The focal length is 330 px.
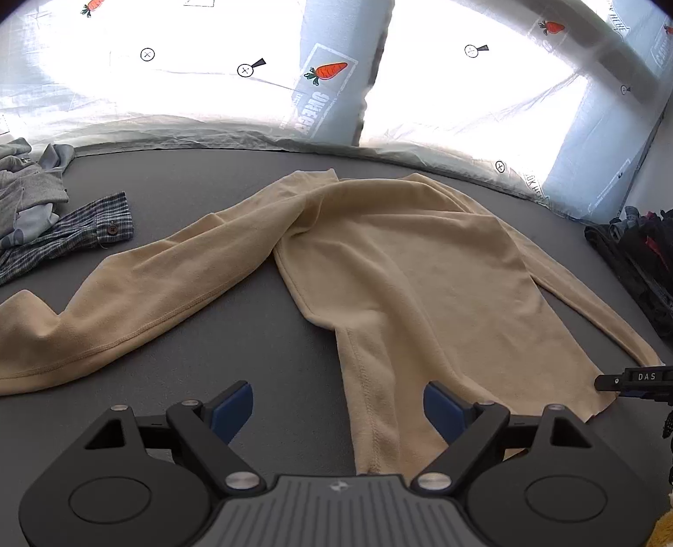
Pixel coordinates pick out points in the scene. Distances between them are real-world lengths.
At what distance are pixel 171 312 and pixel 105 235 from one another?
147mm

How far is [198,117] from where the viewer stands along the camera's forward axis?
0.53 meters

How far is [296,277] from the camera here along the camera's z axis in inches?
11.78

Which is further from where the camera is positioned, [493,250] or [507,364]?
[493,250]

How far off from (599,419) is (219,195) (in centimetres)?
54.2

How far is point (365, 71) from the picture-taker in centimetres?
49.7

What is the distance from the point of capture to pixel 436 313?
0.31m

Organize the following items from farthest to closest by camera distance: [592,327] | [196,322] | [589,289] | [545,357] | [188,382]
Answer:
[589,289] → [592,327] → [545,357] → [196,322] → [188,382]

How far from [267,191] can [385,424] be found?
306mm

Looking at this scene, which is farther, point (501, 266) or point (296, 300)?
point (501, 266)

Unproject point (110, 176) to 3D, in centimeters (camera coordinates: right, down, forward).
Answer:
(-36.6, -17.1, 42.2)

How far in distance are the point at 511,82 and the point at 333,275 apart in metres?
0.57

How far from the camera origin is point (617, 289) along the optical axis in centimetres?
49.7

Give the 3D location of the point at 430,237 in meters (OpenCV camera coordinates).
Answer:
(0.124, -0.049, 0.418)

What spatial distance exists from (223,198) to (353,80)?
1.049ft

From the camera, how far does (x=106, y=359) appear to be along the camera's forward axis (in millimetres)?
194

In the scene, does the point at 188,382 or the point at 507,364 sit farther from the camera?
the point at 507,364

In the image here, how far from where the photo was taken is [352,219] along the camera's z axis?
0.39m

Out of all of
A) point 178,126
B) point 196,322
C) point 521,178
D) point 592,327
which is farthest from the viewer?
point 521,178

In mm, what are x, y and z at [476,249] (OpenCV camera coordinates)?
(191, -37, 416)

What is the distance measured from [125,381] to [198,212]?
0.775 feet

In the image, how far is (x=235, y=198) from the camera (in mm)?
410

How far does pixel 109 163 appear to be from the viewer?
1.501 ft
